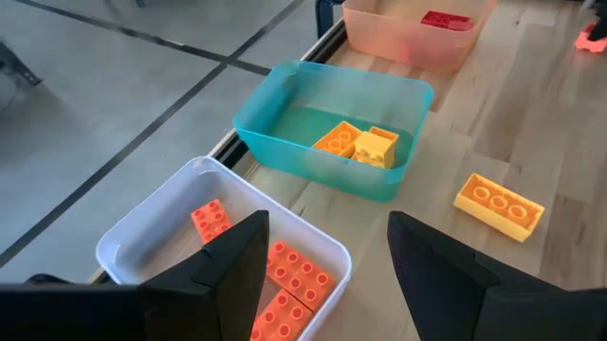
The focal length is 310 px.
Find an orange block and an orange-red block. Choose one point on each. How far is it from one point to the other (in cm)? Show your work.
Orange block: pixel (298, 275), depth ≈ 26.1 cm
Orange-red block: pixel (210, 217), depth ≈ 30.9 cm
Difference in the image plane ≈ 9.9 cm
Depth difference = 30.9 - 26.1 = 4.8 cm
Distance = √(difference in the image plane² + depth difference²) = √(9.9² + 4.8²) = 11.0 cm
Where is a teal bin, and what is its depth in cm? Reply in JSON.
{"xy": [310, 95], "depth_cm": 41.0}
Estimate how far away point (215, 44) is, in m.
2.323
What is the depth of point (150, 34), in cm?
257.6
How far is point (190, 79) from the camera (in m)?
2.067
